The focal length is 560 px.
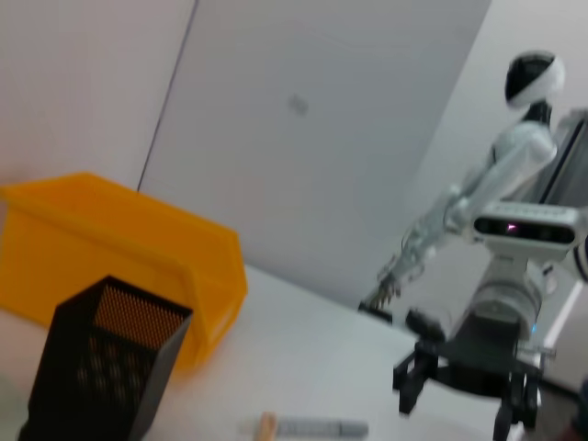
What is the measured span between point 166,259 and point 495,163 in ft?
5.53

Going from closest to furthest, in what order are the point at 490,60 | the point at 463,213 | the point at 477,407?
the point at 477,407 < the point at 463,213 < the point at 490,60

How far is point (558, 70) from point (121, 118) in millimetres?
1652

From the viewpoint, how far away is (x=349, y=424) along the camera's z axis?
52.3 cm

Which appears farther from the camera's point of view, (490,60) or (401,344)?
(490,60)

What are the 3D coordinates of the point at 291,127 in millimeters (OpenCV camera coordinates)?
(6, -146, 853)

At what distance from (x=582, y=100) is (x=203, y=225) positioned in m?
2.10

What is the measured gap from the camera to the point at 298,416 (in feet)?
1.73

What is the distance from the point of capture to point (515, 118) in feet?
7.42

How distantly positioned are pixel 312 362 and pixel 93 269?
0.27 metres

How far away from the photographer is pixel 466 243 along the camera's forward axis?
93.04 inches

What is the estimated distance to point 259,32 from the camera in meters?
0.83

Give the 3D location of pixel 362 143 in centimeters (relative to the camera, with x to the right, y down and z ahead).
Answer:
(11.2, -12.0, 84.3)

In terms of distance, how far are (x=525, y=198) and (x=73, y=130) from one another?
173.8 centimetres

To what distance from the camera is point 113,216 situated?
61.5cm

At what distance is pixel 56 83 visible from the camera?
0.59 m

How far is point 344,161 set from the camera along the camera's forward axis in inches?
33.54

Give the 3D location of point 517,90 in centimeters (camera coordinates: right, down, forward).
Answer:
(78.8, -45.5, 193.8)

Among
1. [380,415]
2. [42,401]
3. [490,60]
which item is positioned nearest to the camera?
[42,401]

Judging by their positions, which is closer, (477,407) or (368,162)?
(477,407)

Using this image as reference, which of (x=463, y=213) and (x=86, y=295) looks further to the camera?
(x=463, y=213)

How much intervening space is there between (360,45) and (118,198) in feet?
1.39

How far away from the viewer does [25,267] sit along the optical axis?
50.7 cm
